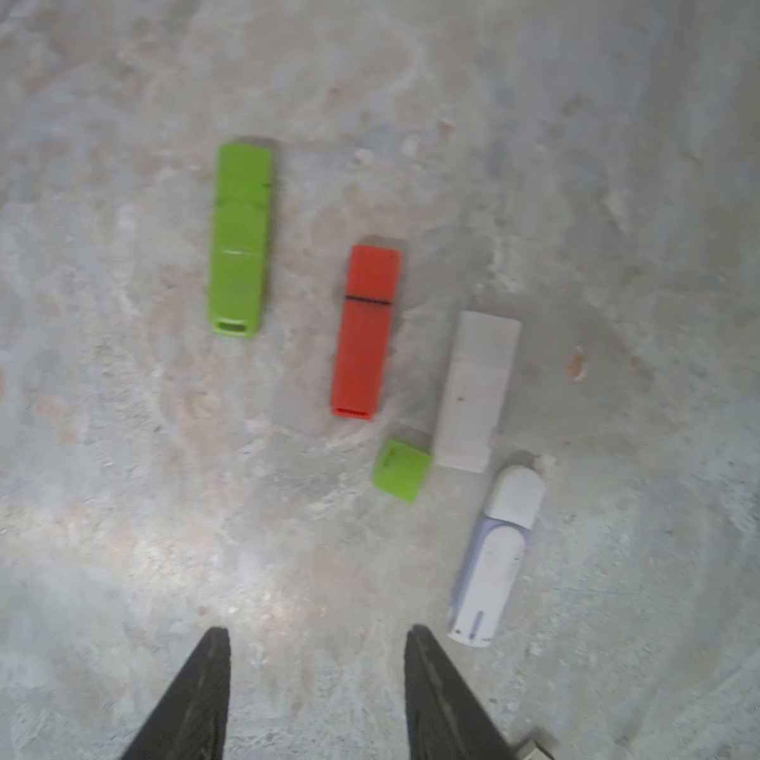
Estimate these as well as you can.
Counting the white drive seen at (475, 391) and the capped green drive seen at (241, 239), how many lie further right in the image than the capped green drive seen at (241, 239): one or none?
one

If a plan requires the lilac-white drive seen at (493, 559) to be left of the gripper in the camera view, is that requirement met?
no

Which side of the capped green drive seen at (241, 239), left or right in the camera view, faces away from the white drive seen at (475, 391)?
left

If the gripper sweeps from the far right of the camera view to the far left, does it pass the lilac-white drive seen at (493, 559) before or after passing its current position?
before

